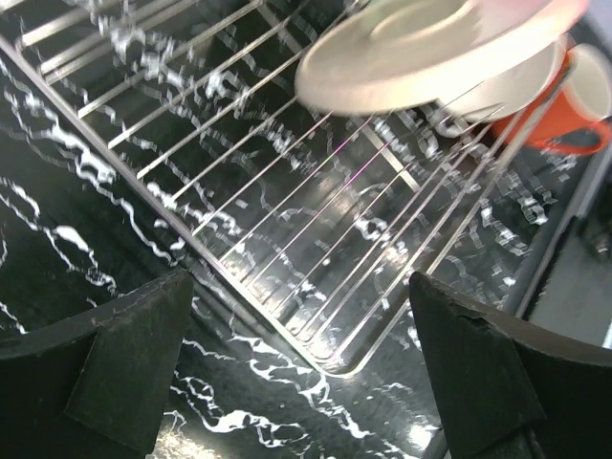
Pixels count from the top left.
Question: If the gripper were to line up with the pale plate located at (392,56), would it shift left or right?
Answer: From what I can see, right.

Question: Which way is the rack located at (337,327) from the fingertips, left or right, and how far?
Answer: Looks like 2.9 cm right.

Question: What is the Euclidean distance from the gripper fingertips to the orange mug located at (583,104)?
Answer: Approximately 41.6 cm.

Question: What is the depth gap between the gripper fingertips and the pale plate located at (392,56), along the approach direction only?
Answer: About 16.6 cm, forward only.

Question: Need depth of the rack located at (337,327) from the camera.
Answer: Approximately 34.6 cm.

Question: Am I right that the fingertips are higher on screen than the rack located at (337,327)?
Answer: Yes.

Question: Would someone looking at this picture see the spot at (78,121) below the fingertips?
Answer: No.

